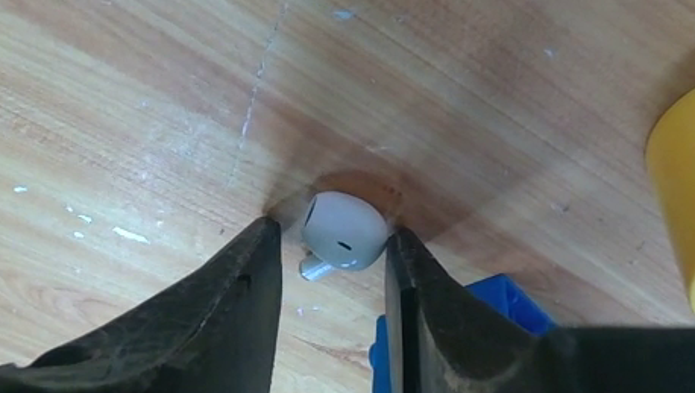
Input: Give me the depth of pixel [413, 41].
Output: 4.3 inches
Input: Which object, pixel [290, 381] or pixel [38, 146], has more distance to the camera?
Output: Pixel [290, 381]
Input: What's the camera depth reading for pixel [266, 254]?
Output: 5.1 inches
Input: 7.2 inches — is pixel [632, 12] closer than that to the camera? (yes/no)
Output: Yes
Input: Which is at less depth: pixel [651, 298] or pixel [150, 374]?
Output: Pixel [150, 374]
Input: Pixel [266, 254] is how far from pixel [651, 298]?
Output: 3.8 inches
